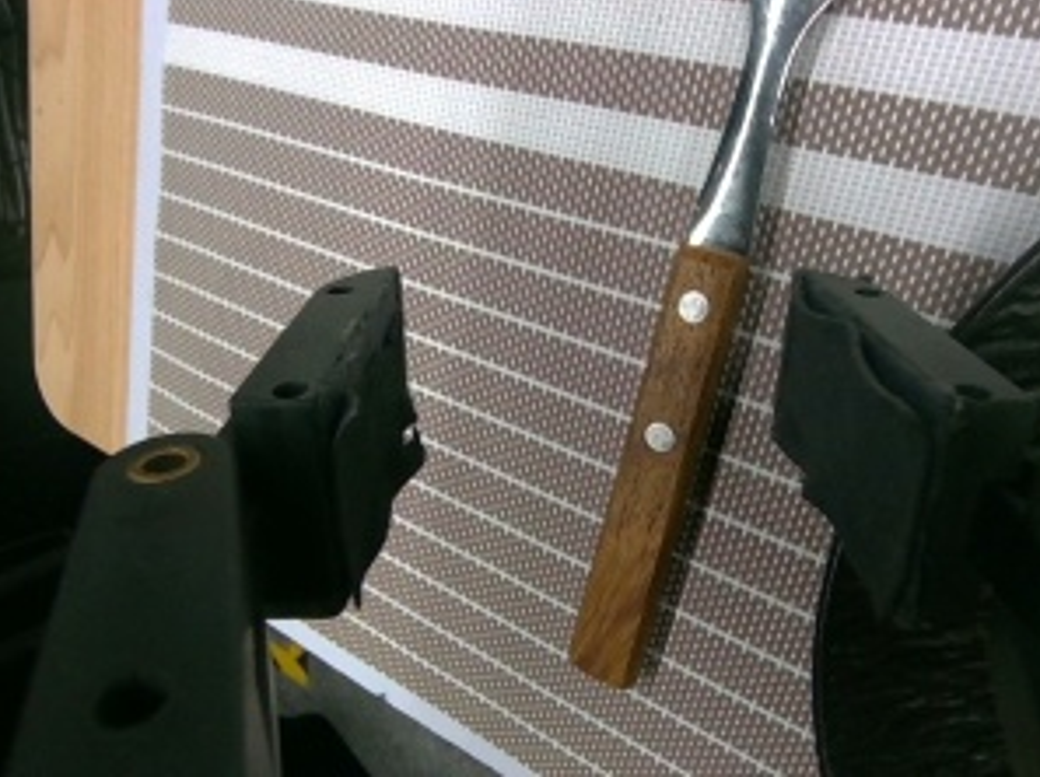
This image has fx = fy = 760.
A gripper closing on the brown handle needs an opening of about 0.014 metres.
